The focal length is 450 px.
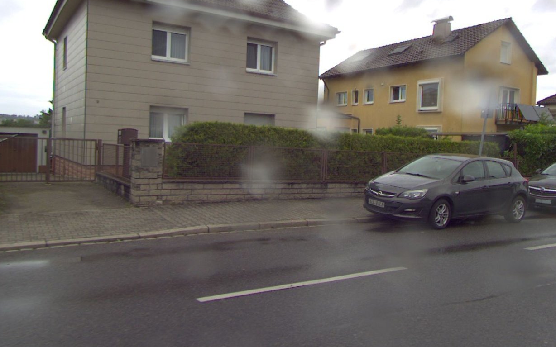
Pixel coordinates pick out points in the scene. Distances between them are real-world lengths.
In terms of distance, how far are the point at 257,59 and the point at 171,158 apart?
853 cm

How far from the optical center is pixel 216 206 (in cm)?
981

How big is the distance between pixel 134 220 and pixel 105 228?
0.74 meters

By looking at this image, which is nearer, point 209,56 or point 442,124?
point 209,56

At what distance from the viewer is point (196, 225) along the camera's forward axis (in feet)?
26.1

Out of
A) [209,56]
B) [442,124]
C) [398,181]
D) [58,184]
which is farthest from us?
[442,124]

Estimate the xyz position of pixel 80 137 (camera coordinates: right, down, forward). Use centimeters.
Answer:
(-576, -100, 1267)

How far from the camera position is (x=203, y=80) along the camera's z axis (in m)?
16.5

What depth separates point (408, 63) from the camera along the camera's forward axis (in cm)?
2913

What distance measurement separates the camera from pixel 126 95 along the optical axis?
14.9 m

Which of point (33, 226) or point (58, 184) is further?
point (58, 184)

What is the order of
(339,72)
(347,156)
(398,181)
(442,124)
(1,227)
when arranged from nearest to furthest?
(1,227) < (398,181) < (347,156) < (442,124) < (339,72)

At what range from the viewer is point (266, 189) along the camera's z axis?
1135cm

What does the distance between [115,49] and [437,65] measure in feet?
65.1

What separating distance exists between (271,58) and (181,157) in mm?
8807

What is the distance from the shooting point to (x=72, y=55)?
16020mm

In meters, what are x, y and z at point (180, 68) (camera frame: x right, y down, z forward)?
(-3.56, -3.67, 15.89)

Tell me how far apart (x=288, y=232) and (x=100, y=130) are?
9.20 metres

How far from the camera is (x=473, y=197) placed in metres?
10.1

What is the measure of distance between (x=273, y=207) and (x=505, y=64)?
81.0ft

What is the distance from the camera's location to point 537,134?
17798mm

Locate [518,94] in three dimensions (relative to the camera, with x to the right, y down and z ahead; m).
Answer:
(15.67, -4.96, 29.89)

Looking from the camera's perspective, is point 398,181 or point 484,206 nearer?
point 398,181
